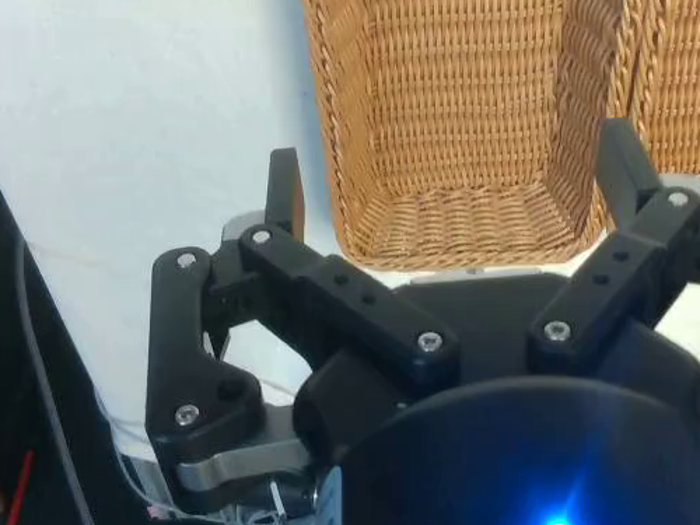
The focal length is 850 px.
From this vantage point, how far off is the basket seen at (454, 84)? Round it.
Maybe 60 cm.

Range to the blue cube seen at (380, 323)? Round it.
I can't see the blue cube here.

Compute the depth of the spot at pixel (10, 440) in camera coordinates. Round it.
Approximately 120 cm.

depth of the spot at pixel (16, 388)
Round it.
I'd estimate 124 cm.

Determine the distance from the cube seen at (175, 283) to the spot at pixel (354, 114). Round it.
I'd need a view that shows the cube, and this one doesn't.

